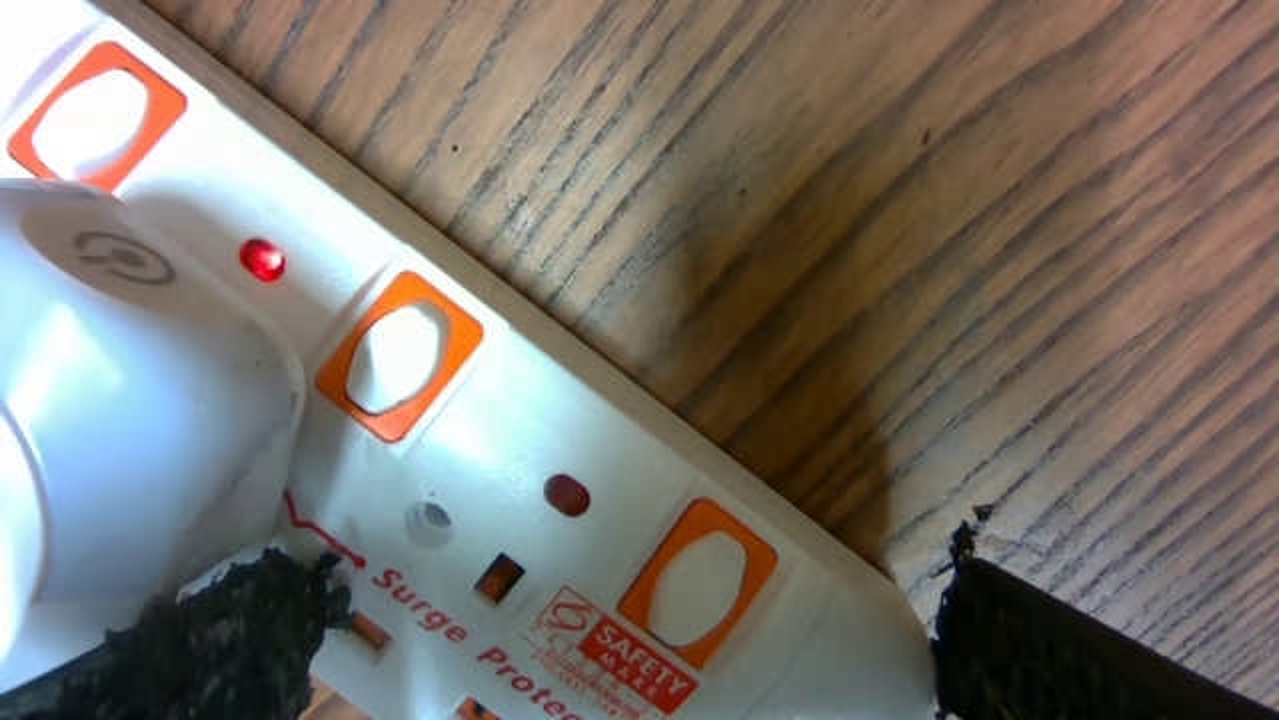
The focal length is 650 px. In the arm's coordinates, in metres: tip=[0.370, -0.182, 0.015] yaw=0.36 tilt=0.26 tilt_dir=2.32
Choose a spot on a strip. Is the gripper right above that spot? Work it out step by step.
Strip: pixel (580, 461)
Going straight down, the gripper lands at: (633, 595)
Gap right in the image ≈ -0.009 m
Gap up in the image ≈ 0.019 m
Image right, in the arm's axes = (cos(yaw), sin(yaw)) = (cos(0.36), sin(0.36)) = (0.936, 0.352)
Image up, in the arm's axes = (-sin(yaw), cos(yaw)) = (-0.352, 0.936)
Move = gap right × image right + gap up × image up = -0.009 × (0.936, 0.352) + 0.019 × (-0.352, 0.936) = (-0.015, 0.015) m
Target = tip + move = (0.370, -0.182) + (-0.015, 0.015) = (0.355, -0.167) m
Distance to move = √((-0.015)² + 0.015²) = 0.021 m
Lined up (within 0.02 m)? 0.021 ≥ 0.02, so no
